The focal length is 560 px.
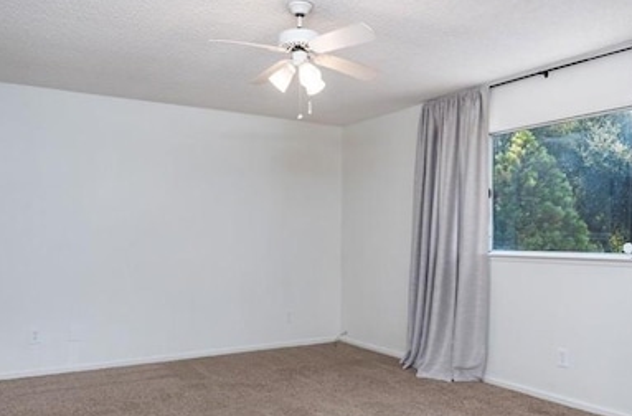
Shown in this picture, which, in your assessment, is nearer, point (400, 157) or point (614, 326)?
point (614, 326)

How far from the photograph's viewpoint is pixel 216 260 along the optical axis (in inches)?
217

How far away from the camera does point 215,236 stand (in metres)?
5.51

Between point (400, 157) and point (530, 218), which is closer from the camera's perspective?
point (530, 218)

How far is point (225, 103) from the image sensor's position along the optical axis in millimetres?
5254

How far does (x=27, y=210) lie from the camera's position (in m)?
4.64

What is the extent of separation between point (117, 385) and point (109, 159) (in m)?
1.97

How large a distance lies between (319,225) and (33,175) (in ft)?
9.38

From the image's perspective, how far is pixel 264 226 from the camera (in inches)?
229

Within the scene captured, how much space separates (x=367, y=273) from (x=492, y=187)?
178cm

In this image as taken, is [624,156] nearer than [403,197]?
Yes

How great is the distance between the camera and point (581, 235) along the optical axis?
3974mm

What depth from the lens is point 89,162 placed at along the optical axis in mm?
4920

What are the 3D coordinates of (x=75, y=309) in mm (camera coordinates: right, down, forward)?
(-2089, 884, 4781)

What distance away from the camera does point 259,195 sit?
581 centimetres

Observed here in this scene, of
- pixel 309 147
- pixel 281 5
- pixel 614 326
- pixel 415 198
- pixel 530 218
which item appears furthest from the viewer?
pixel 309 147

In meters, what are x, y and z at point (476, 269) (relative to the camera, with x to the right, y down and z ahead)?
(1.29, 0.51, 4.51)

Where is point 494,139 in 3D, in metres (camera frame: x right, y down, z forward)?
(1.46, -0.55, 4.68)

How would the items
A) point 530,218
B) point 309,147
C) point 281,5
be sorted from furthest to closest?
point 309,147 > point 530,218 > point 281,5

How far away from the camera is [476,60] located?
3965 millimetres

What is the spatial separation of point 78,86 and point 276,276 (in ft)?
8.48

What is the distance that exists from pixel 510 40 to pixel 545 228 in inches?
57.0

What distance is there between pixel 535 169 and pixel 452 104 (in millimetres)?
911
